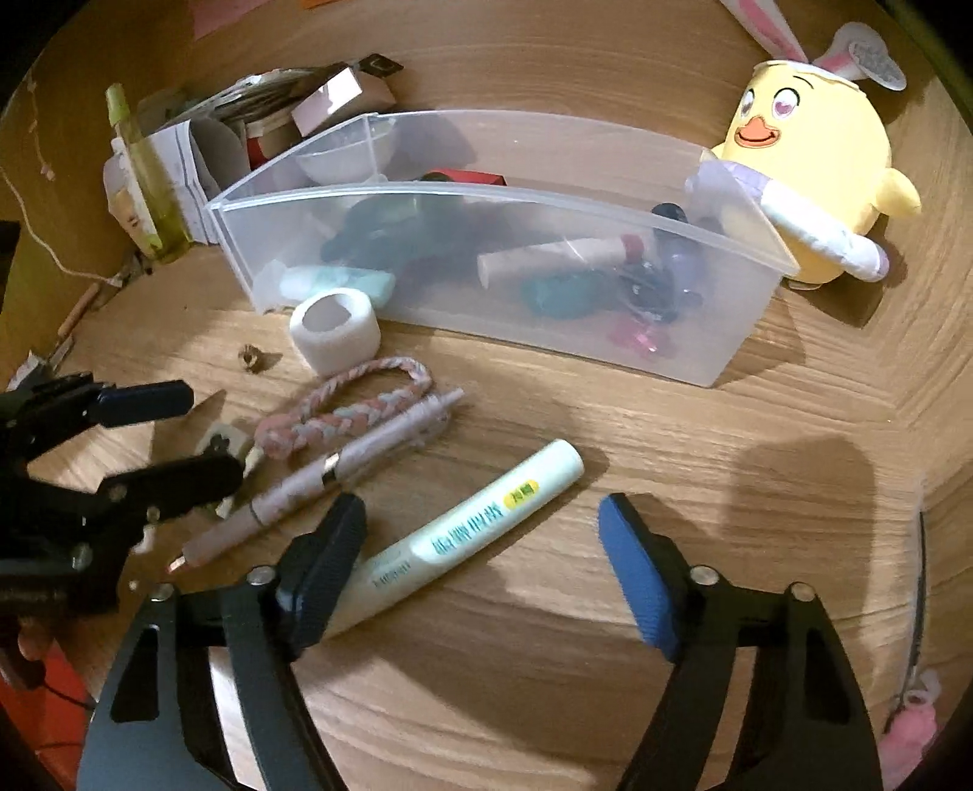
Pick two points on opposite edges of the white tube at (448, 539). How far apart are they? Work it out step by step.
True size ≈ 1.5 cm
Opposite edges: (435, 519), (462, 561)
Size in pixels = √((462 - 435)² + (561 - 519)²) = 50 px
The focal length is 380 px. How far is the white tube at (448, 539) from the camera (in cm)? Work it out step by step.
Distance from the camera = focal length · true size / size in pixels = 380 · 1.5 / 50 = 11.4 cm
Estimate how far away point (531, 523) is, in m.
0.121
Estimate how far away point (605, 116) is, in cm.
25.3
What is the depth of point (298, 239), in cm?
14.5
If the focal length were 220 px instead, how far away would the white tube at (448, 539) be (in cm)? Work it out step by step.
Distance from the camera = focal length · true size / size in pixels = 220 · 1.5 / 50 = 6.6 cm
